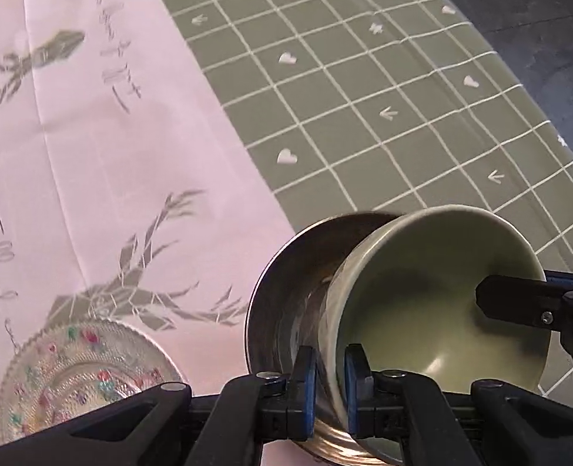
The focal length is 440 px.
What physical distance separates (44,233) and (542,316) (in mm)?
337

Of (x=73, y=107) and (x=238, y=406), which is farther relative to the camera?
(x=73, y=107)

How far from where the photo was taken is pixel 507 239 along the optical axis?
147 millimetres

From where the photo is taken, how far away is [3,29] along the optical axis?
0.408 m

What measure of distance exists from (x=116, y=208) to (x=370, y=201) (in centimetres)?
19.4

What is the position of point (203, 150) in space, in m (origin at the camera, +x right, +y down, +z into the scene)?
(-0.067, -0.065, 0.340)

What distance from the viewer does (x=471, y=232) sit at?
15.0 centimetres

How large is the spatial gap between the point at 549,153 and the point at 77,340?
414mm

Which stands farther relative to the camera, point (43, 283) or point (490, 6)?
point (490, 6)

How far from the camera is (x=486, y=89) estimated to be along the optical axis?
0.373 meters

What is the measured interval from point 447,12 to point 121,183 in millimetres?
374

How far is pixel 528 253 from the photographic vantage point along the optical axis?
14.7cm

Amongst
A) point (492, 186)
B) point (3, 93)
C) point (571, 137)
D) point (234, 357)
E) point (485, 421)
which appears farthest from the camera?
point (571, 137)

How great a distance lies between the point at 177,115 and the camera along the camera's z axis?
0.352 metres

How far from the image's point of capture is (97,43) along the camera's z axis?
38.8 centimetres

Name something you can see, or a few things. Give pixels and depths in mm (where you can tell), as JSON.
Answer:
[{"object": "steel bowl", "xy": [284, 312]}, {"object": "pink runner", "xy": [99, 123], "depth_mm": 350}, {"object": "patterned glass plate", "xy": [81, 382]}, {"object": "green ceramic bowl", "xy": [428, 306], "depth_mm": 167}, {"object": "green checked tablecloth", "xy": [334, 53], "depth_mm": 382}]

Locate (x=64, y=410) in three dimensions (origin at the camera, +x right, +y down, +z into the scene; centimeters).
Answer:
(-15.3, 11.6, 25.1)

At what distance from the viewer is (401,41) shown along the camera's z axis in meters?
0.392
